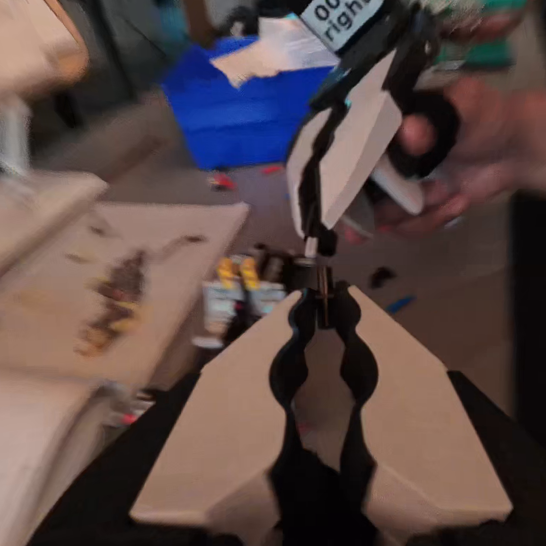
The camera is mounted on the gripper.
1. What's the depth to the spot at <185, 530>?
Approximately 5.8 centimeters.
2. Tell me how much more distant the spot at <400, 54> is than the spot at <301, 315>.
Approximately 6.2 centimeters.
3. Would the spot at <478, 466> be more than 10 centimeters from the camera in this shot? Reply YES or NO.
NO.
